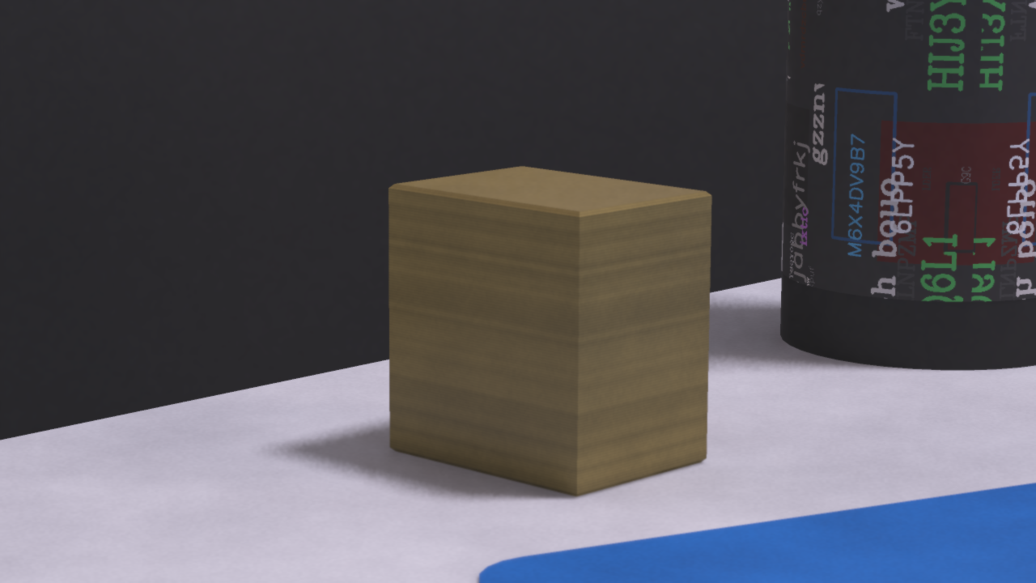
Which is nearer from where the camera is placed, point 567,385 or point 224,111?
point 567,385

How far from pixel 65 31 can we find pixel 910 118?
0.26 m

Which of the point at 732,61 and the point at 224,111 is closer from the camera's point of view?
the point at 224,111

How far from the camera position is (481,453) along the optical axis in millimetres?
465

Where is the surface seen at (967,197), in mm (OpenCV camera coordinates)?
(95, -20, 547)

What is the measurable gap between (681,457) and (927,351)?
4.09 inches

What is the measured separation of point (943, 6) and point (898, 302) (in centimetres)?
6.4

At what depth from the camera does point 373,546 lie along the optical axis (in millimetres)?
421

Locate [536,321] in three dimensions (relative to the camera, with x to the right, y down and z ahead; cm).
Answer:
(0.3, 0.5, 45.1)

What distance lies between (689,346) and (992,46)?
11.8cm

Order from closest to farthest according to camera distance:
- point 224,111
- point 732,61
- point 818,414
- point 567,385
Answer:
point 567,385
point 818,414
point 224,111
point 732,61

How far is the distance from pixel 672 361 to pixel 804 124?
0.12 meters

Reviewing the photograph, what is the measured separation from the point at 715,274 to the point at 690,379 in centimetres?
45.0

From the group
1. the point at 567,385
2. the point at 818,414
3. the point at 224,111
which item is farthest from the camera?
the point at 224,111

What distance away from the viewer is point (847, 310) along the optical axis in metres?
0.56

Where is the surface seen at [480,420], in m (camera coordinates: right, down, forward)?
(-0.007, 0.023, 0.464)

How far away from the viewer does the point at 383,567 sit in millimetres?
409

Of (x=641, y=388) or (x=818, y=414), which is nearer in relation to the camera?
(x=641, y=388)

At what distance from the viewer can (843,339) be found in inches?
22.12

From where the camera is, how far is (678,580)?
0.40 metres

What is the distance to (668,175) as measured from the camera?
890mm

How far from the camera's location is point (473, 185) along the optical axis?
472 millimetres

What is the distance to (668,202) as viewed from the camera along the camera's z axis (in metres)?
0.46
